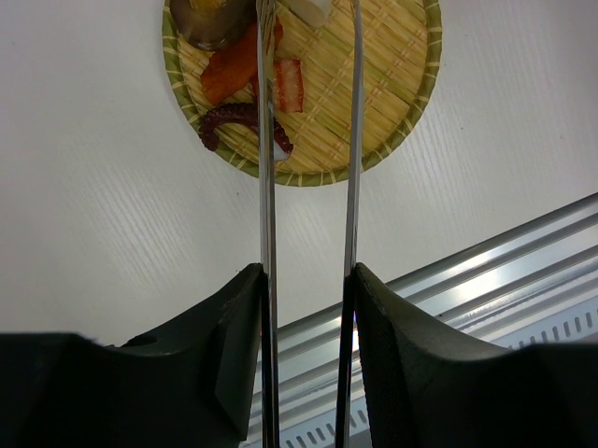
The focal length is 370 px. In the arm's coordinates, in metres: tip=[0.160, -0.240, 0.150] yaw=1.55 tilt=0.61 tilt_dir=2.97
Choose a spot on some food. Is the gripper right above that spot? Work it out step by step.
Food: pixel (287, 69)
Where the gripper would land: (289, 202)
Offset right in the image ≈ -0.001 m
Offset up in the image ≈ 0.093 m
Image right, in the arm's axes = (cos(yaw), sin(yaw)) = (cos(1.55), sin(1.55)) = (0.021, 1.000)
Image up, in the arm's axes = (-sin(yaw), cos(yaw)) = (-1.000, 0.021)
Move = offset right × image right + offset up × image up = -0.001 × (0.021, 1.000) + 0.093 × (-1.000, 0.021) = (-0.093, 0.001) m
New position = tip + move = (0.160, -0.240) + (-0.093, 0.001) = (0.067, -0.239) m
Distance to move = √((-0.093)² + 0.001²) = 0.093 m
Lined up (within 0.02 m)? 0.093 ≥ 0.02, so no
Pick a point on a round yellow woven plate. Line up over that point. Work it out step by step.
Round yellow woven plate: pixel (402, 28)
Where the gripper would land: (289, 202)
Offset right in the image ≈ 0.076 m
Offset up in the image ≈ 0.120 m
Image right, in the arm's axes = (cos(yaw), sin(yaw)) = (cos(1.55), sin(1.55)) = (0.021, 1.000)
Image up, in the arm's axes = (-sin(yaw), cos(yaw)) = (-1.000, 0.021)
Move = offset right × image right + offset up × image up = 0.076 × (0.021, 1.000) + 0.120 × (-1.000, 0.021) = (-0.118, 0.079) m
New position = tip + move = (0.160, -0.240) + (-0.118, 0.079) = (0.042, -0.161) m
Distance to move = √((-0.118)² + 0.079²) = 0.142 m
Already lined up (within 0.02 m)? 0.142 ≥ 0.02, so no
